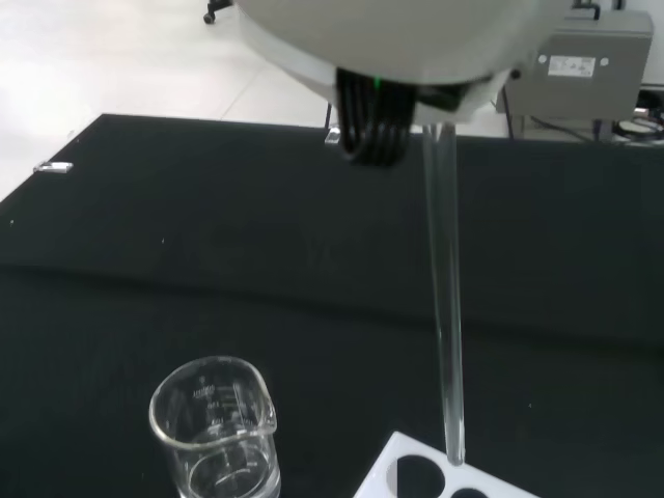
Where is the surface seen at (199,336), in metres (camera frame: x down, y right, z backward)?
(0.075, -0.117, -0.548)

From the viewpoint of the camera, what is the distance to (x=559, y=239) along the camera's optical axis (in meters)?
0.630

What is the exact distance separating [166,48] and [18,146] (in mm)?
975

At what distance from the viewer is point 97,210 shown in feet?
2.342

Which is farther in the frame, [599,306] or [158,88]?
[158,88]

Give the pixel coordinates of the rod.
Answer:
(445, 292)

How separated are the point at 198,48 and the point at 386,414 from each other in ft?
9.305

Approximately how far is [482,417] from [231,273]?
27.4 cm

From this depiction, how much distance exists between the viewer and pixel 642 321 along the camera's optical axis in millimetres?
537

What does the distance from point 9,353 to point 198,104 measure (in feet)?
6.964

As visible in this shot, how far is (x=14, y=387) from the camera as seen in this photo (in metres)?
0.515

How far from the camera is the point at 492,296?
569mm

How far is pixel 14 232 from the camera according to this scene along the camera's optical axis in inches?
27.08

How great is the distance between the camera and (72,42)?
124.00 inches

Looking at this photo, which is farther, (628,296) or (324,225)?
(324,225)

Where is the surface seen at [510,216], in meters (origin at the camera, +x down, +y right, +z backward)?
(-0.035, 0.184, -0.664)

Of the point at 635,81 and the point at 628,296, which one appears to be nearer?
the point at 628,296

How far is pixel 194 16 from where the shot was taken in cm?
337.3
